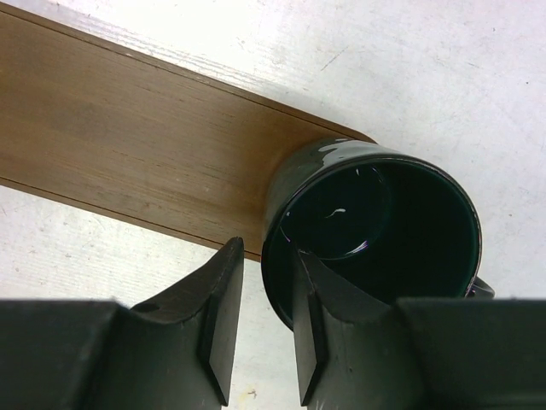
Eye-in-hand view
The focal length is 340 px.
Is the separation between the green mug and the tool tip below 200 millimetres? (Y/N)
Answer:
Y
